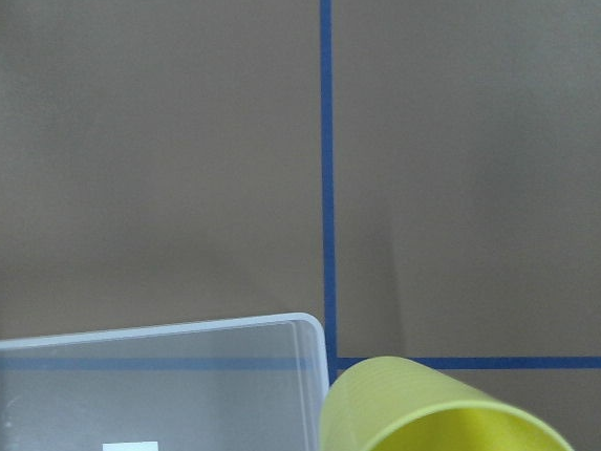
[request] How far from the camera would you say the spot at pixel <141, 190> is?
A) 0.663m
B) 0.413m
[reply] B
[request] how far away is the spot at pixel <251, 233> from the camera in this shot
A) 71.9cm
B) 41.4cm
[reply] B
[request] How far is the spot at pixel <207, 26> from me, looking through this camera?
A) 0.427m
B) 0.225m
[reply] A
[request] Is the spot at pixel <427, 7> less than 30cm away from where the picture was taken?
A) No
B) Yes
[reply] A
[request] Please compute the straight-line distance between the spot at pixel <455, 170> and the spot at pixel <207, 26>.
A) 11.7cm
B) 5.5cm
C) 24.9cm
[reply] C
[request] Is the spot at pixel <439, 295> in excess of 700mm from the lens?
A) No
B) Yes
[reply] A
